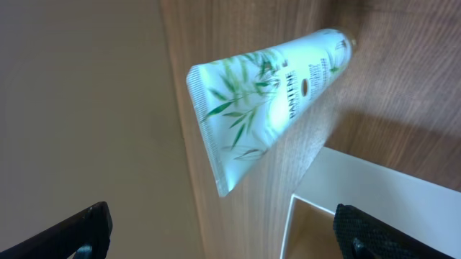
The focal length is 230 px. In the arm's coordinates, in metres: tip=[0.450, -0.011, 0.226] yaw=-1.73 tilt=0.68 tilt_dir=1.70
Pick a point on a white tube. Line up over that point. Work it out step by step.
White tube: at (253, 89)
Spot straight below the gripper: (363, 62)
Gap right in the picture ≈ -0.027 m
Gap up in the picture ≈ 0.026 m (as if seen from straight overhead; perspective puts the point's pixel below the landing spot)
Picture right, in the arm's axes = (cos(yaw), sin(yaw)) = (cos(-1.73), sin(-1.73)) = (-0.159, -0.987)
Picture up, in the arm's axes = (-sin(yaw), cos(yaw)) = (0.987, -0.159)
Move = gap right * picture right + gap up * picture up = -0.027 * (-0.159, -0.987) + 0.026 * (0.987, -0.159) = (0.030, 0.023) m
Goal = tip + move = (0.450, -0.011) + (0.030, 0.023) = (0.480, 0.012) m
Distance to move = sqrt(0.030^2 + 0.023^2) = 0.038 m
Lined up already (within 0.02 m)? 0.038 >= 0.02, so no
